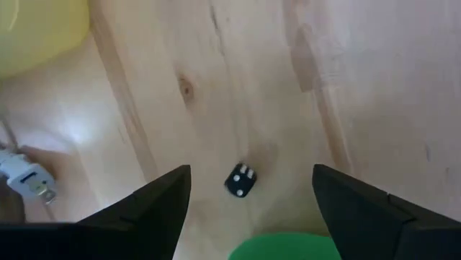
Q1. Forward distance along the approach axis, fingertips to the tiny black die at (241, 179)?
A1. 0.4 in.

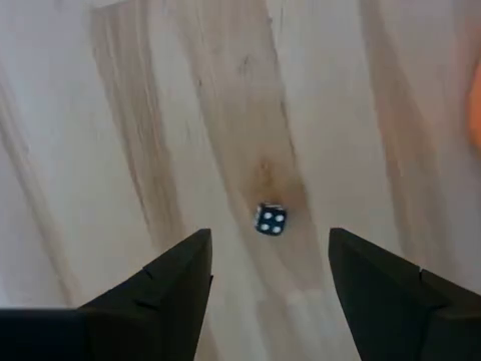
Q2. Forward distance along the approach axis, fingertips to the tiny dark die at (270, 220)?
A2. 1.9 in.

